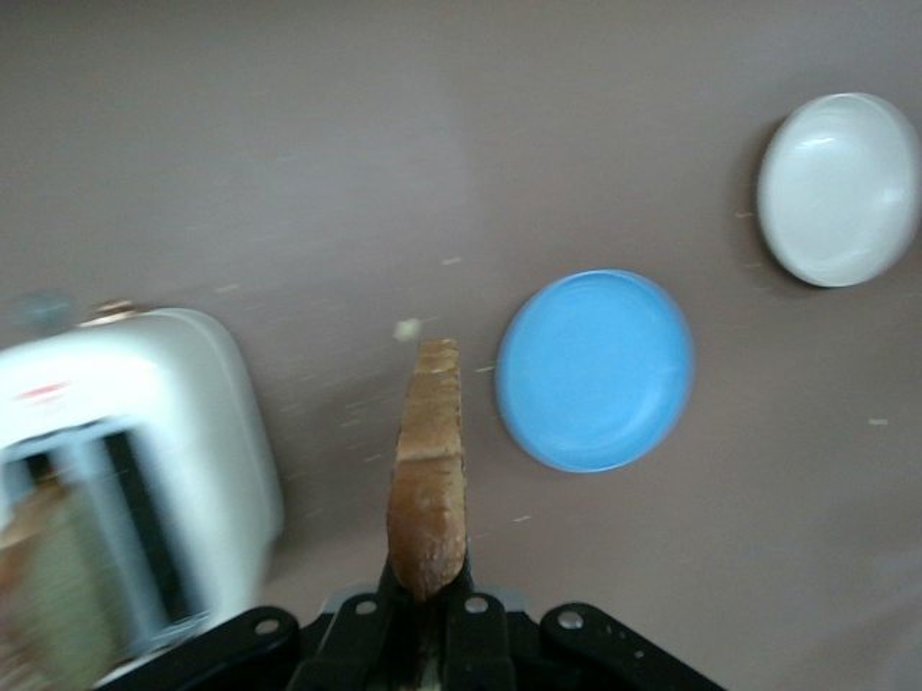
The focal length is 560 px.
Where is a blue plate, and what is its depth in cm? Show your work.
Position in the image: (597, 359)
Opposite edges: (594, 271), (594, 471)
Size in pixels = 471 - 271 = 200 px
Actual size ≈ 19.8 cm
Distance = focal length · actual size / size in pixels = 560 · 19.8 / 200 = 55.4 cm
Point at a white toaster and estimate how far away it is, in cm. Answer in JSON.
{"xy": [133, 409], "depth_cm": 32.2}
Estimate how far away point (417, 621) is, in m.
0.131
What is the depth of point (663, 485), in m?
0.604
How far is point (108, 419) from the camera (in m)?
0.321
